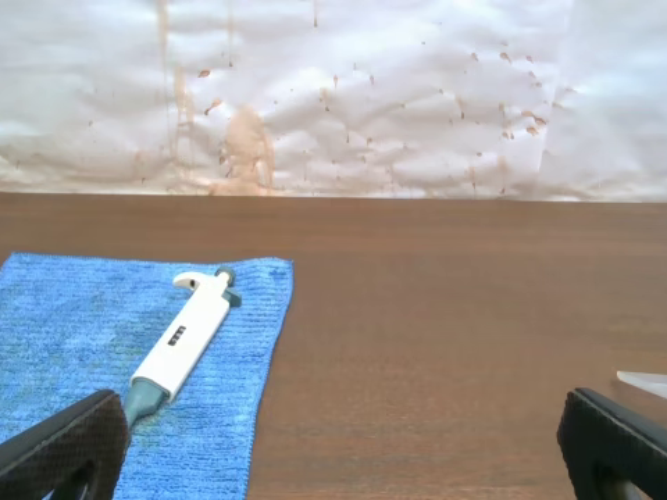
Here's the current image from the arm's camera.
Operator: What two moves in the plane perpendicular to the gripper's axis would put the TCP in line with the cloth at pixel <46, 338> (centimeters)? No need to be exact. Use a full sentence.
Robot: To line the gripper up with the cloth at pixel <46, 338> in its own frame, it should move 24 cm to the left and 15 cm down.
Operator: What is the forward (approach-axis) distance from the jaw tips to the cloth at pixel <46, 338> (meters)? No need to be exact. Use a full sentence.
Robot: The approach-axis offset between the TCP and the cloth at pixel <46, 338> is 0.21 m.
